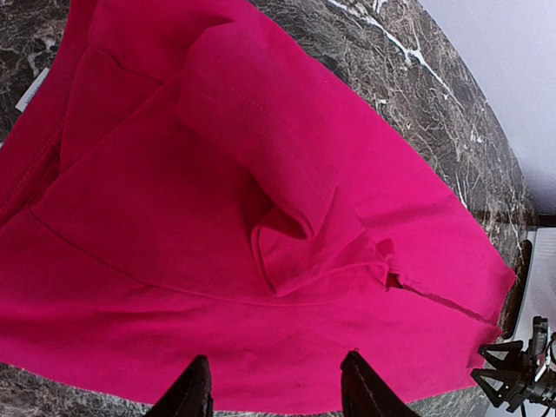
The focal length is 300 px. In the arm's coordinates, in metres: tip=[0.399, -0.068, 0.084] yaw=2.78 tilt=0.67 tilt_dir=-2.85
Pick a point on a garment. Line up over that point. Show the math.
Garment: at (207, 199)
Where the gripper would land: (214, 314)
Offset right in the image ≈ -0.002 m
Offset up in the image ≈ 0.058 m
Image right, in the arm's axes = (cos(yaw), sin(yaw)) = (cos(2.78), sin(2.78)) = (-0.935, 0.354)
Image up, in the arm's axes = (-sin(yaw), cos(yaw)) = (-0.354, -0.935)
Move = offset right * image right + offset up * image up = -0.002 * (-0.935, 0.354) + 0.058 * (-0.354, -0.935) = (-0.019, -0.055) m
Target = tip + move = (0.399, -0.068) + (-0.019, -0.055) = (0.380, -0.123) m
Distance to move = sqrt((-0.019)^2 + (-0.055)^2) = 0.058 m
Lined up already (within 0.02 m)? 0.058 >= 0.02, so no
